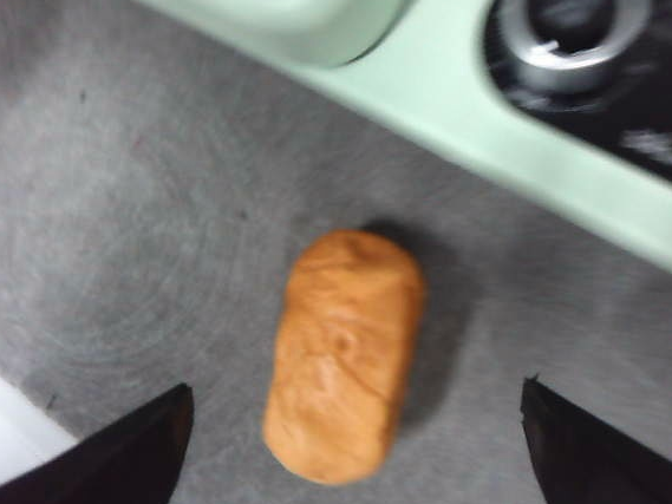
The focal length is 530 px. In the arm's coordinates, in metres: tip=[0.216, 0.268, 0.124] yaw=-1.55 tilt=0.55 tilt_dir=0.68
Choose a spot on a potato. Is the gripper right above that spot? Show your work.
Potato: at (345, 355)
Going straight down, the gripper lands at: (444, 358)
Error right in the image ≈ -0.024 m
Error up in the image ≈ 0.004 m
Image right, in the arm's axes = (cos(yaw), sin(yaw)) = (cos(-1.55), sin(-1.55)) = (0.021, -1.000)
Image up, in the arm's axes = (-sin(yaw), cos(yaw)) = (1.000, 0.021)
Move = error right * image right + error up * image up = -0.024 * (0.021, -1.000) + 0.004 * (1.000, 0.021) = (0.003, 0.024) m
New position = tip + move = (0.216, 0.268) + (0.003, 0.024) = (0.219, 0.292) m
Distance to move = sqrt(0.003^2 + 0.024^2) = 0.024 m
Lined up (within 0.02 m)? 0.024 >= 0.02, so no
